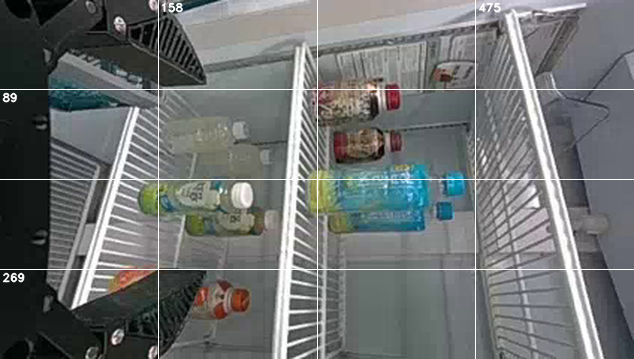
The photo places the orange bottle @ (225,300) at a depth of 21.9 inches.
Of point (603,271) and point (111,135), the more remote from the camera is point (111,135).
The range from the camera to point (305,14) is 17.9 inches.
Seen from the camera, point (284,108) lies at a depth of 26.0 inches.
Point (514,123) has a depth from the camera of 16.8 inches.
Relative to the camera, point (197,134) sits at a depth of 22.3 inches.
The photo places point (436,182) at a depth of 16.5 inches.
